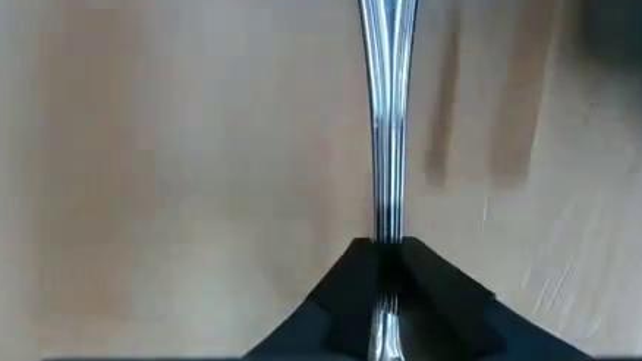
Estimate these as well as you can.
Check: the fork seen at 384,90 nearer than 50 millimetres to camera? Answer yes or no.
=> no
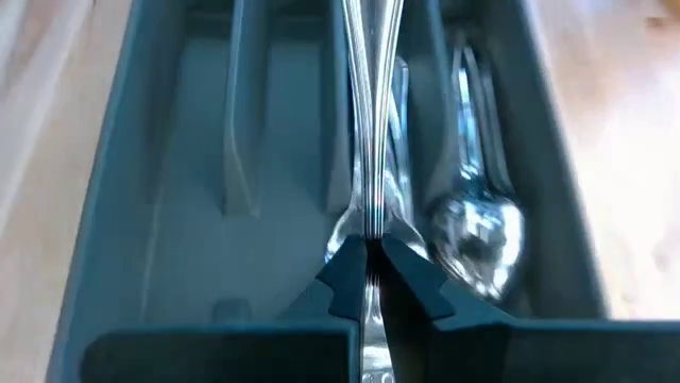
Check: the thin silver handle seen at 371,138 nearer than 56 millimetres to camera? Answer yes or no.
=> no
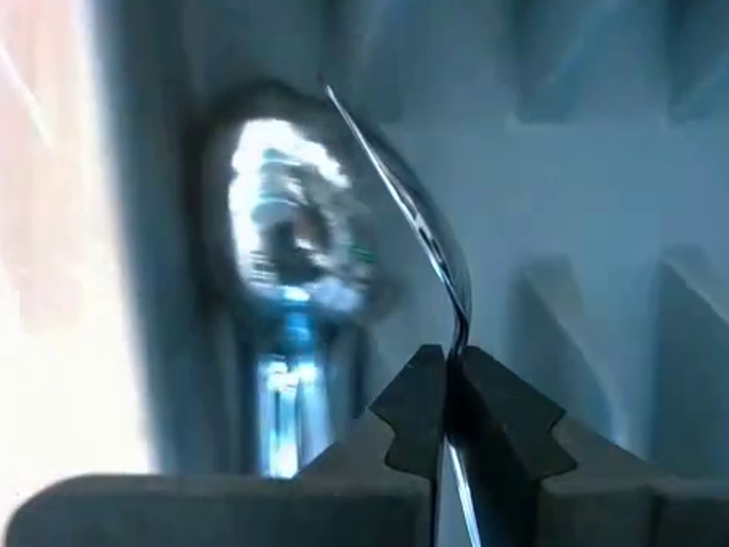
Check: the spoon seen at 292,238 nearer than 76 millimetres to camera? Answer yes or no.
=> no
